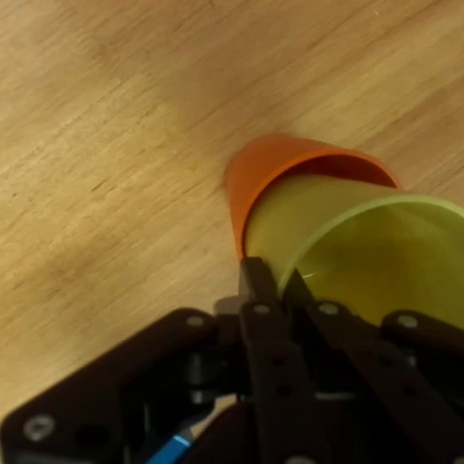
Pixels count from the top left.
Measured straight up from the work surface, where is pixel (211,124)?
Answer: 0.0 centimeters
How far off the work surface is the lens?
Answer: 27.3 centimeters
